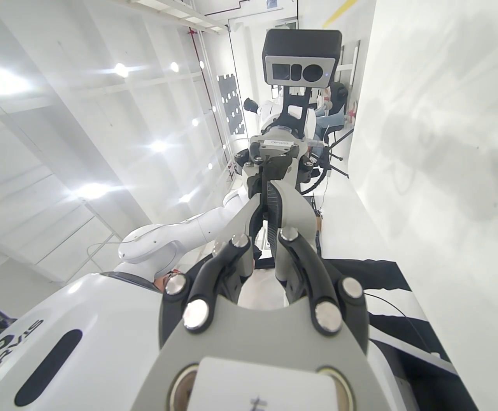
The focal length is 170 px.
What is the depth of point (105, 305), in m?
0.29
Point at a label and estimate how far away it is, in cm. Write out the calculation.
Position in the image: (225, 384)
Edges: (194, 383), (334, 383)
Size in pixels = 334 - 194 = 140 px
Actual size ≈ 3.7 cm
Depth = focal length * actual size / size in pixels = 170 * 3.7 / 140 = 4.5 cm
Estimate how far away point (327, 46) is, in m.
0.14
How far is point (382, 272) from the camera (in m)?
0.79
